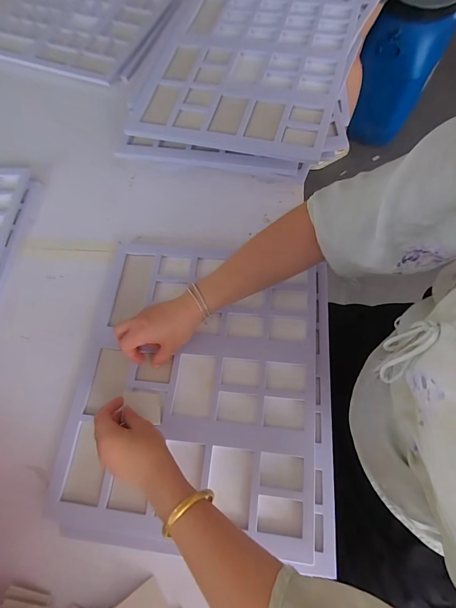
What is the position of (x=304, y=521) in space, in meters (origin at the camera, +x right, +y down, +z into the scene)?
(0.094, 0.269, 0.384)

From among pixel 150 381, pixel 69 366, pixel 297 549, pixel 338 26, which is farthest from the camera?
pixel 338 26

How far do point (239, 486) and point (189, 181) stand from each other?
0.534 meters

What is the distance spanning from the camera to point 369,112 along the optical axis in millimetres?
1377

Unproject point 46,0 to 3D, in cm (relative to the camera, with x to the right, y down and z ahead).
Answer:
(-49.7, -82.7, 87.8)

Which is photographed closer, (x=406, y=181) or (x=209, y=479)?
(x=406, y=181)

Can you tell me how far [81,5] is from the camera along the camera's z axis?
0.868 m

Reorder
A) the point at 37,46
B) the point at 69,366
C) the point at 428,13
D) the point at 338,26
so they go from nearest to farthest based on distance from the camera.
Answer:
the point at 69,366 → the point at 338,26 → the point at 37,46 → the point at 428,13

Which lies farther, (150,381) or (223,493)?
(150,381)

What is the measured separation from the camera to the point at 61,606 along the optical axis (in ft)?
1.218

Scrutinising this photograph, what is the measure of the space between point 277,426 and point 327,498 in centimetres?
10.6

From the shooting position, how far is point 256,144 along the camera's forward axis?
538mm

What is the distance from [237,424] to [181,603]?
8.57 inches

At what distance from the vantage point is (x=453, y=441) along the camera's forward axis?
22.5 cm

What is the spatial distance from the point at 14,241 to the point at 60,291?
144 mm

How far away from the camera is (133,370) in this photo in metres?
0.466

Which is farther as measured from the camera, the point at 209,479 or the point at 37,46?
the point at 37,46

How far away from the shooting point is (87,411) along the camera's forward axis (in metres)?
0.451

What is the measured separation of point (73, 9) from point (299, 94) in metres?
0.747

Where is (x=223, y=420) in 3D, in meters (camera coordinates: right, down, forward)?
(-0.006, 0.164, 0.437)

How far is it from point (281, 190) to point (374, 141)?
49.58 inches

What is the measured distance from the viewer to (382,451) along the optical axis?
375 mm

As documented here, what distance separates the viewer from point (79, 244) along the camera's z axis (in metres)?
0.599
